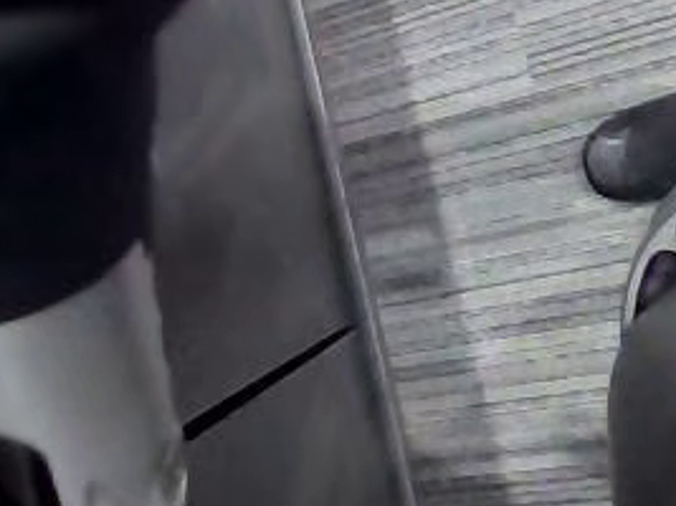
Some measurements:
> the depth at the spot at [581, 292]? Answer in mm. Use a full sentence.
The distance from the camera to the spot at [581, 292] is 598 mm.
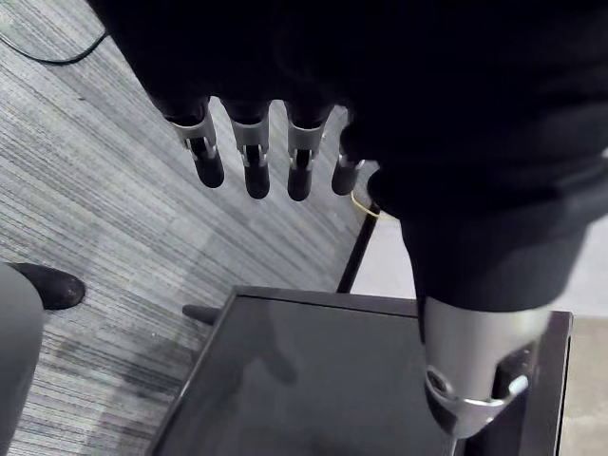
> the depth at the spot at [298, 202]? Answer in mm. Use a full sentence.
The distance from the camera to the spot at [298, 202] is 821 mm.
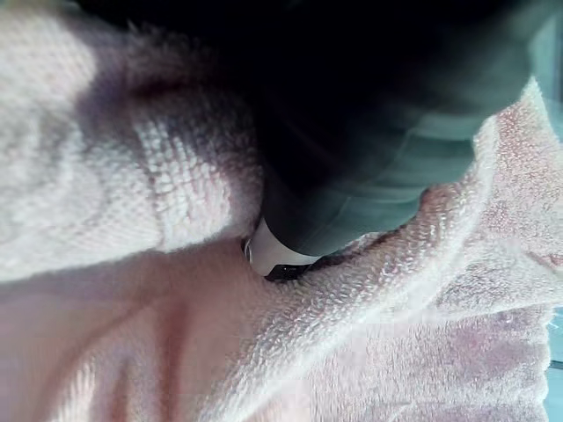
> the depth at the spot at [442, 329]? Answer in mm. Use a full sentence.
The distance from the camera to the spot at [442, 329] is 129 mm.
